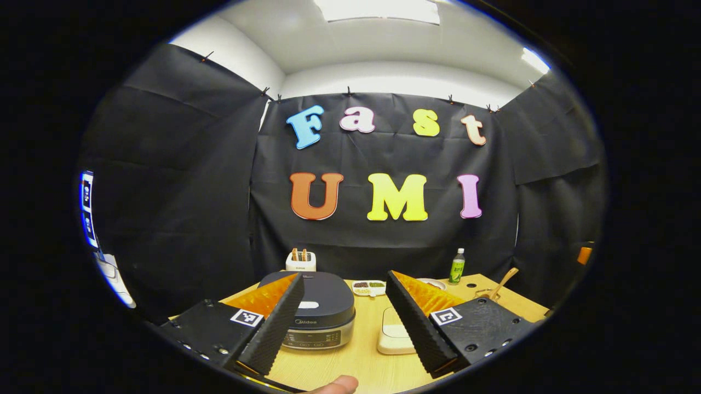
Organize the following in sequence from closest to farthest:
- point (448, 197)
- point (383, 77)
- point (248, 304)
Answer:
point (248, 304) < point (448, 197) < point (383, 77)

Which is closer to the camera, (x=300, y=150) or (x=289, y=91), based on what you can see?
(x=300, y=150)

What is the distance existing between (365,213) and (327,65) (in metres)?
1.953

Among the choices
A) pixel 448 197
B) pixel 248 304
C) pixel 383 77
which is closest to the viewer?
pixel 248 304

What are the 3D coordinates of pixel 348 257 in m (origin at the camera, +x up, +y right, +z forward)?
(-0.370, -0.008, 0.881)

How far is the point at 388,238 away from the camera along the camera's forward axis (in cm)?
88.1

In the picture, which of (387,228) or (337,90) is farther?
(337,90)

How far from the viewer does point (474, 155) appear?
2.854ft

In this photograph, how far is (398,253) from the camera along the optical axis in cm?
85.4

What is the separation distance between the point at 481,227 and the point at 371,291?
0.731 meters

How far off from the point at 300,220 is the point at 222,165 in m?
0.592

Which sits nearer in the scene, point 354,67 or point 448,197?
point 448,197

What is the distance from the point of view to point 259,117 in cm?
100.3

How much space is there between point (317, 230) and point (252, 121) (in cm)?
93.5

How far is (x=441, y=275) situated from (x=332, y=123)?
1.219 m

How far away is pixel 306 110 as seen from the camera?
3.418 feet

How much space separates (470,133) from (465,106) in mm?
315

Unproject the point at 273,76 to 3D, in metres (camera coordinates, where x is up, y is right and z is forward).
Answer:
(1.497, -0.844, 1.322)

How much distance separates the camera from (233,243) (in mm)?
817

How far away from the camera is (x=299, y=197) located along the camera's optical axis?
95.0cm

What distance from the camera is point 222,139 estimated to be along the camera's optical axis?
0.764 m

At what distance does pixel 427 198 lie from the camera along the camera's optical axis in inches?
35.55

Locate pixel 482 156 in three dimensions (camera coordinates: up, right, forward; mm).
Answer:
(291, 842, 841)
